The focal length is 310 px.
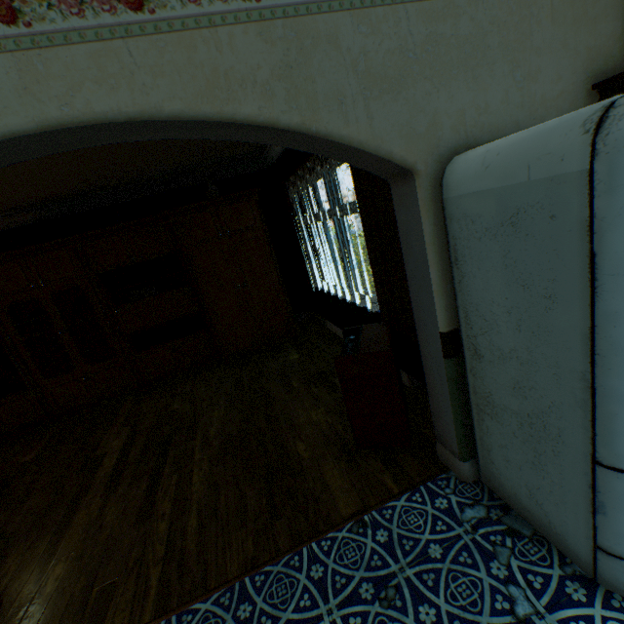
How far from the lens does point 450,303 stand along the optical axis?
179cm

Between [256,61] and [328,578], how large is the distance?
2.62 meters

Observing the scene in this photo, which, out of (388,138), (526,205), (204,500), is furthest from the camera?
(204,500)

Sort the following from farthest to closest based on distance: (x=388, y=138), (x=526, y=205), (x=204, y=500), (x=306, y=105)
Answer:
(x=204, y=500) → (x=388, y=138) → (x=306, y=105) → (x=526, y=205)

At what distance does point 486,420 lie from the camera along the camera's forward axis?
72.9 inches

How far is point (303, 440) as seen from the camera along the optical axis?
2979 millimetres

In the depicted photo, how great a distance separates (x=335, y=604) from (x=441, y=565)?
608 mm

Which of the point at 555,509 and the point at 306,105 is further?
the point at 555,509

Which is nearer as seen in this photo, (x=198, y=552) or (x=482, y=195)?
(x=482, y=195)

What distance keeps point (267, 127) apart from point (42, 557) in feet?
11.7

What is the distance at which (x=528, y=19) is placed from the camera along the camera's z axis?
1579 mm

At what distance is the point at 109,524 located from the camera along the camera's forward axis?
2.62 meters

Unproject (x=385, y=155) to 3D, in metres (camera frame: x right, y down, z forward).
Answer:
(0.36, -0.76, 1.51)

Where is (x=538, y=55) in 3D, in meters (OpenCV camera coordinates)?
(1.19, -1.35, 1.64)

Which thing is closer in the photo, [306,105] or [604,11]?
[306,105]

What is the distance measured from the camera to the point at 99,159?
3.62 m

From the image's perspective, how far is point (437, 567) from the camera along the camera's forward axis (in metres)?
1.70

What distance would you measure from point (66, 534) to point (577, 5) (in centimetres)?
502

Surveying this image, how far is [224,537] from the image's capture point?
7.27 feet

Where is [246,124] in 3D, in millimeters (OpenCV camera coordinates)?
(-280, -799, 1328)

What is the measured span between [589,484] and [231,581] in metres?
2.00

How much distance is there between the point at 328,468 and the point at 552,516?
4.87ft

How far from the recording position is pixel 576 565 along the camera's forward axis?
155 centimetres
